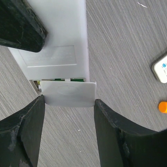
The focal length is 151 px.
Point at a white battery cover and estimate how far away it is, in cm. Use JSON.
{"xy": [68, 93], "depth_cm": 13.9}
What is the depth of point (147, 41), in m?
0.324
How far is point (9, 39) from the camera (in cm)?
8.0
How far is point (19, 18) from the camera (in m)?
0.071
